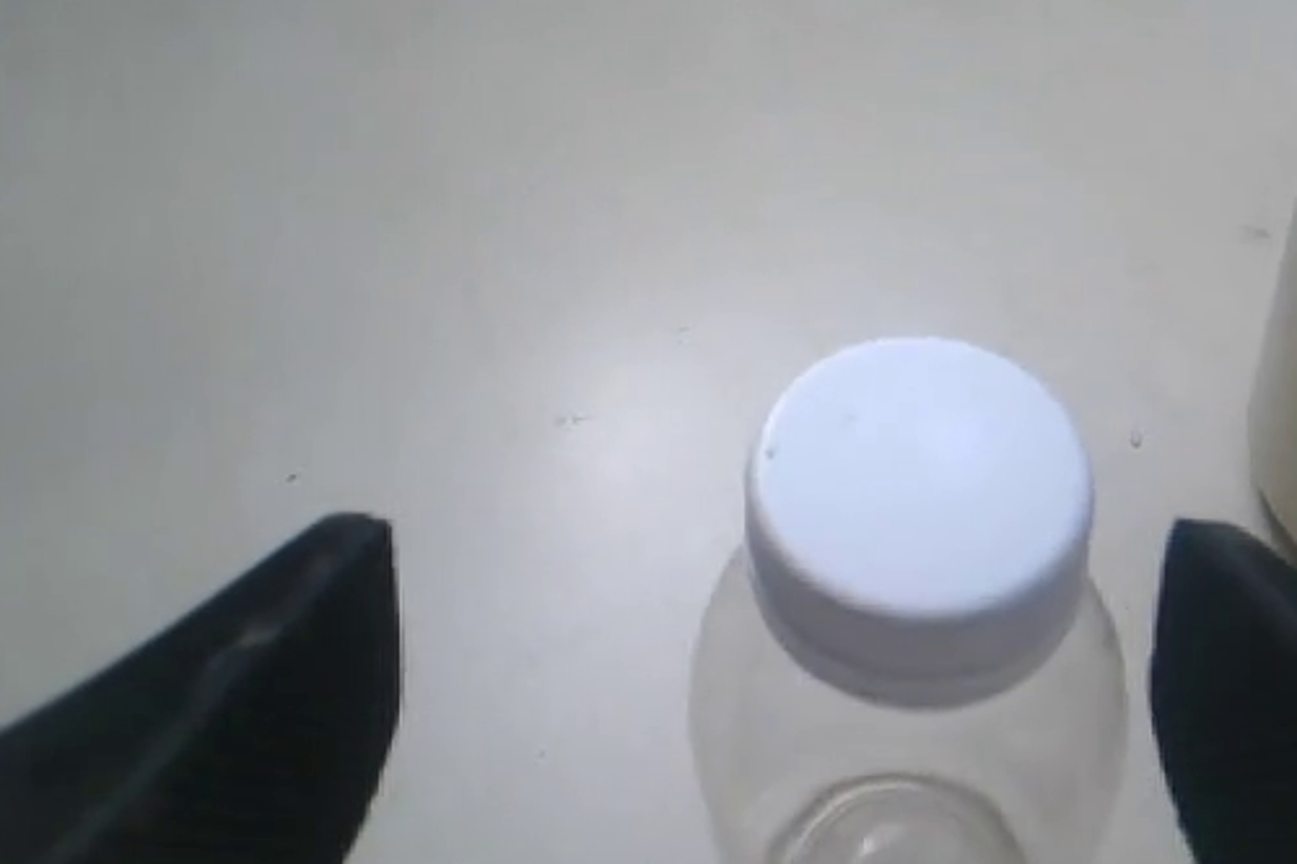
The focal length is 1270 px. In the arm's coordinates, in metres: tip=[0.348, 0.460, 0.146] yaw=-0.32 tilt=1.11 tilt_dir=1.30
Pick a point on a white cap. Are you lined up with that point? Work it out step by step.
White cap: at (922, 483)
Going straight down, the gripper lands at: (803, 730)
Gap right in the image ≈ 0.015 m
Gap up in the image ≈ 0.015 m
Image right, in the arm's axes = (cos(yaw), sin(yaw)) = (cos(-0.32), sin(-0.32)) = (0.949, -0.315)
Image up, in the arm's axes = (-sin(yaw), cos(yaw)) = (0.315, 0.949)
Move = gap right × image right + gap up × image up = 0.015 × (0.949, -0.315) + 0.015 × (0.315, 0.949) = (0.019, 0.010) m
Goal = tip + move = (0.348, 0.460) + (0.019, 0.010) = (0.367, 0.470) m
Distance to move = √(0.019² + 0.010²) = 0.021 m
Lined up (within 0.02 m)? 0.021 ≥ 0.02, so no
